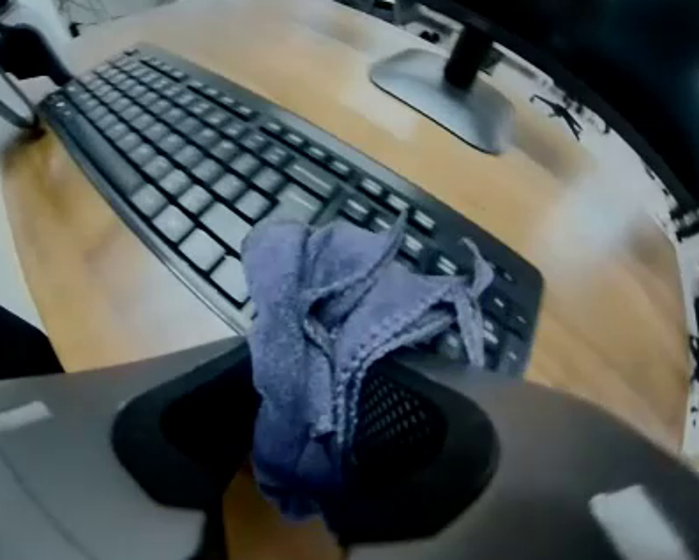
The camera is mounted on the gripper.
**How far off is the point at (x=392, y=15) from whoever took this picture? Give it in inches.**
42.7 inches.

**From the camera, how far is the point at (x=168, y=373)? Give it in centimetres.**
6.7 centimetres.

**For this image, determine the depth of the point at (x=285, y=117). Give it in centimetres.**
16.8 centimetres.

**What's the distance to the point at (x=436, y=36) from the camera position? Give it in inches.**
84.4 inches.

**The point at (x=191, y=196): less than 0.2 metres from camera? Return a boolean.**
True

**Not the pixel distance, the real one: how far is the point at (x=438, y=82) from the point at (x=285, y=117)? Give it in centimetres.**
22.9 centimetres.

